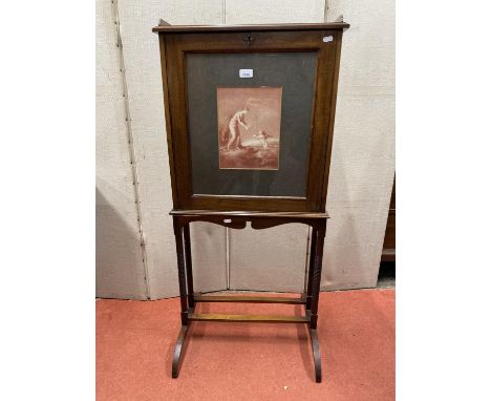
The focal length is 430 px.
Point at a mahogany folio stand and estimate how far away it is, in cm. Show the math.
Position in the image: (256, 225)
Endpoints: (178, 273), (319, 273)
Apparent size = 319 - 178 = 141 px
Real size ≈ 48.0 cm
Depth = focal length · real size / apparent size = 430 · 48.0 / 141 = 146.4 cm
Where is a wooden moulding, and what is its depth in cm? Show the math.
Position in the image: (253, 26)
Endpoints: (152, 28), (347, 26)
Apparent size = √((347 - 152)² + (28 - 26)²) = 195 px
Real size ≈ 54.0 cm
Depth = focal length · real size / apparent size = 430 · 54.0 / 195 = 119.1 cm
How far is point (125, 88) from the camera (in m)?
1.599
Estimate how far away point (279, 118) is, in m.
1.274
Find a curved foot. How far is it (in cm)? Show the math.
Position in the image: (178, 351)
Endpoints: (173, 377), (184, 325)
Apparent size = √((184 - 173)² + (377 - 325)²) = 53 px
Real size ≈ 18.7 cm
Depth = focal length · real size / apparent size = 430 · 18.7 / 53 = 151.7 cm
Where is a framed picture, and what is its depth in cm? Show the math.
Position in the image: (250, 114)
Endpoints: (241, 209), (258, 26)
Apparent size = √((258 - 241)² + (209 - 26)²) = 184 px
Real size ≈ 54.5 cm
Depth = focal length · real size / apparent size = 430 · 54.5 / 184 = 127.4 cm
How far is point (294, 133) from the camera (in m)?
1.284
